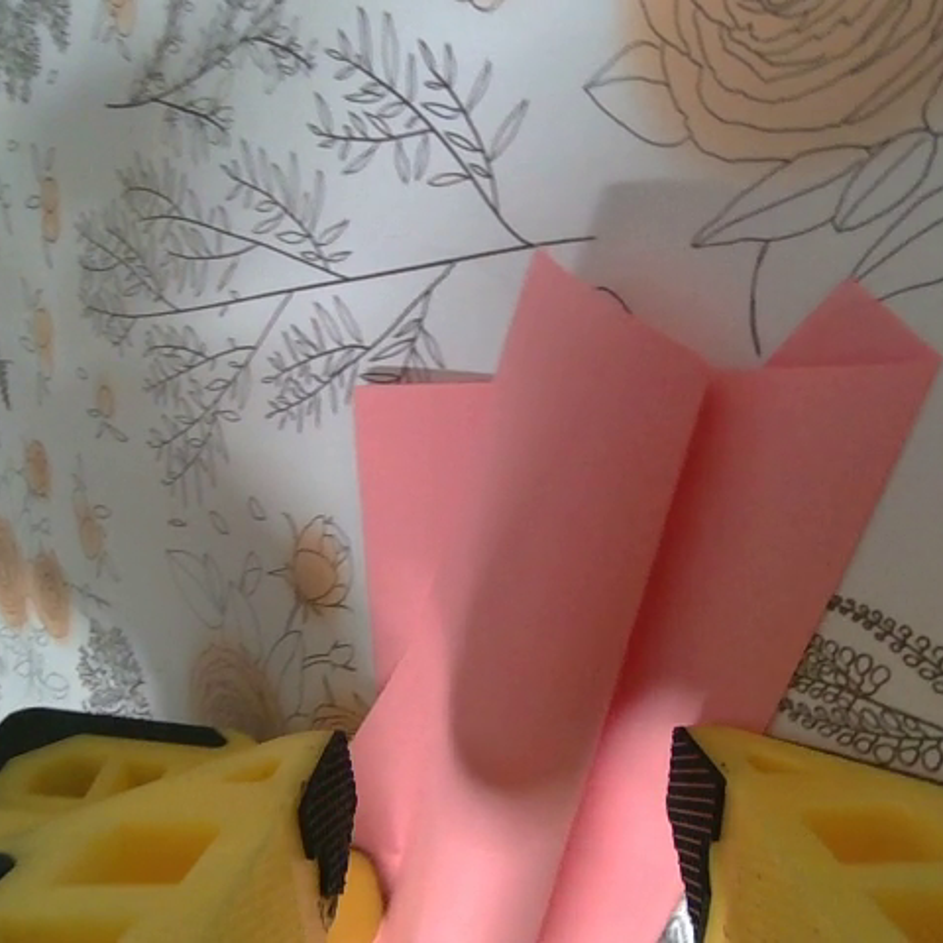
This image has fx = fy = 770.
Input: Q: in the gripper frame, how should the end effector translate to align with the slim salmon-pink paper plane?
Output: right: 1.3 centimetres / up: 2.6 centimetres
Input: I need the approach-axis distance from the fingertips to the slim salmon-pink paper plane.
Output: 1.3 centimetres
